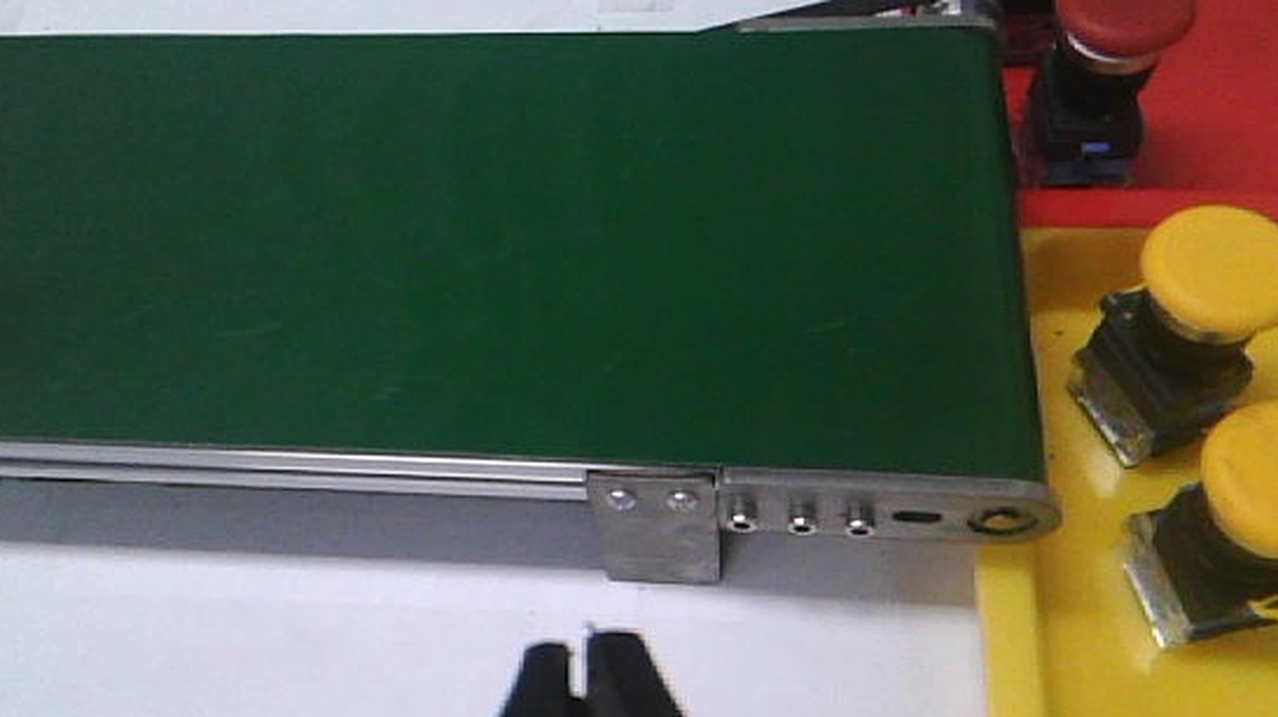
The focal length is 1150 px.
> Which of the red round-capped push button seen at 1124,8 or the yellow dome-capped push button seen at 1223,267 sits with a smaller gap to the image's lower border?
the yellow dome-capped push button
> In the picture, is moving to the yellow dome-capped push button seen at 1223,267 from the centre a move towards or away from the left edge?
away from
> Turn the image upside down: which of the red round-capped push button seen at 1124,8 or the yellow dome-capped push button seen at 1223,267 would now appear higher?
the yellow dome-capped push button
